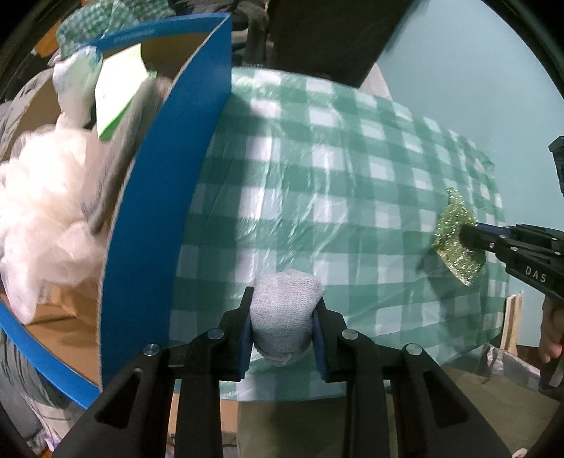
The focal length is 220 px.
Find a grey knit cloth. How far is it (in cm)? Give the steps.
Position in the image: (286, 298)
Edge pixels: (250, 309), (312, 324)
Apparent size = √((312 - 250)² + (324 - 309)²) = 64 px
Real size ≈ 3.0 cm
Distance from the camera = focal length · real size / apparent size = 220 · 3.0 / 64 = 10.3 cm
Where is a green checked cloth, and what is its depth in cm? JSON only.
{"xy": [322, 178], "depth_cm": 20.8}
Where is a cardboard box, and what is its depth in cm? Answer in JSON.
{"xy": [145, 248], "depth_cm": 10.8}
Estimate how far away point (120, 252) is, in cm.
7.9
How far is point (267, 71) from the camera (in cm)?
22.6
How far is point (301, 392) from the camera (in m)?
0.167
